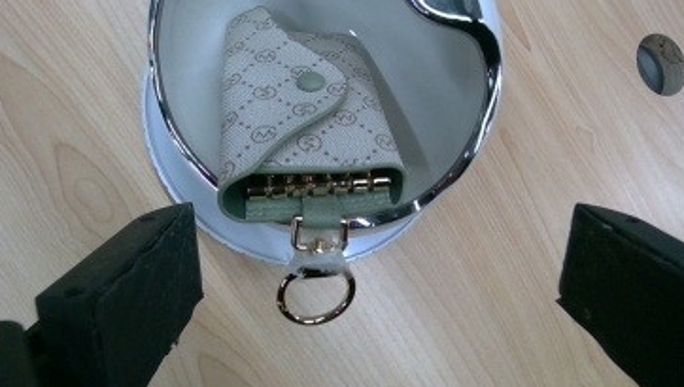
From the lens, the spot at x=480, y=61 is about 14 cm away.
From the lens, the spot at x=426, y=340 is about 24 cm away.
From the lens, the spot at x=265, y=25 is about 18 cm away.
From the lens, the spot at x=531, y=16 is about 28 cm away.
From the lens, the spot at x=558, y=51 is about 29 cm away.
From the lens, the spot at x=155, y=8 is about 14 cm away.
